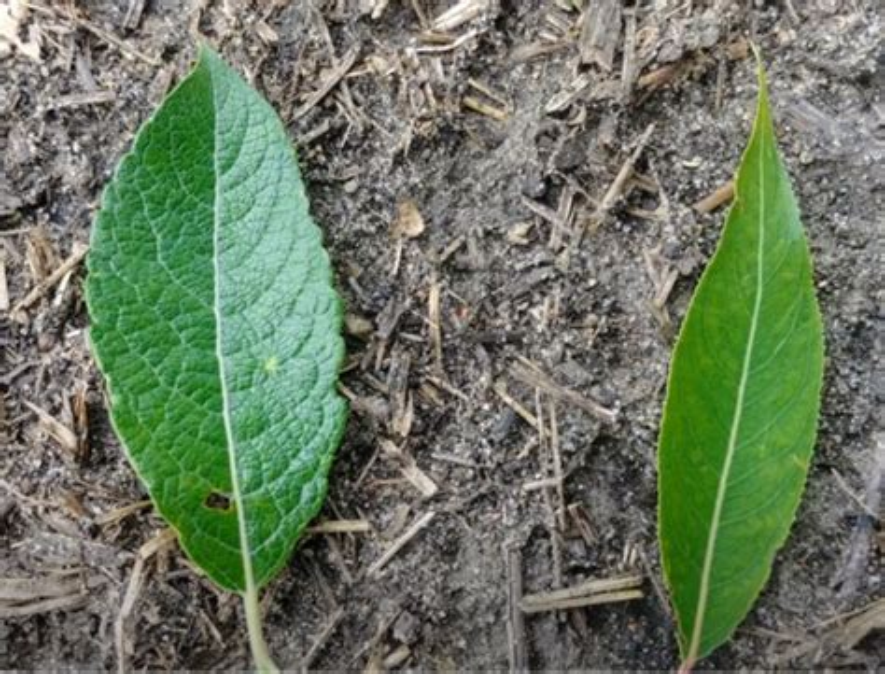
* **the elongated leaf at [738, 404] distance from the wood chip at [435, 323]:** 4.7 centimetres
* **distance camera to point [633, 133]:** 28.7 centimetres
* **viewer distance to the leaf at [217, 327]:** 27.6 centimetres
* **the wood chip at [435, 323] camera distance:** 28.4 centimetres
* **depth of the elongated leaf at [738, 404]:** 26.8 centimetres
* **lens-to-point [331, 288] distance:** 27.8 centimetres
* **point [243, 88] distance to camera:** 28.2 centimetres
